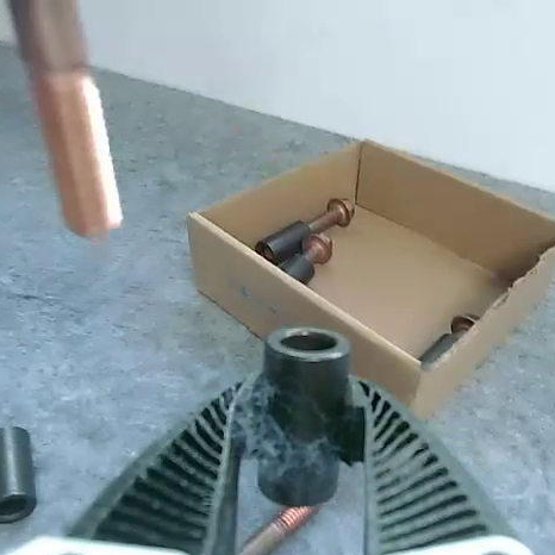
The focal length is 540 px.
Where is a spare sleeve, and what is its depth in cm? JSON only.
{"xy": [8, 473], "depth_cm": 20.2}
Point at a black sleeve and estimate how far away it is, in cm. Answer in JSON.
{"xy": [301, 411], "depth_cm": 10.4}
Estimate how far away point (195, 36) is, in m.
0.52
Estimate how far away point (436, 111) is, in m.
0.45
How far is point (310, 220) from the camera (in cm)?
35.4
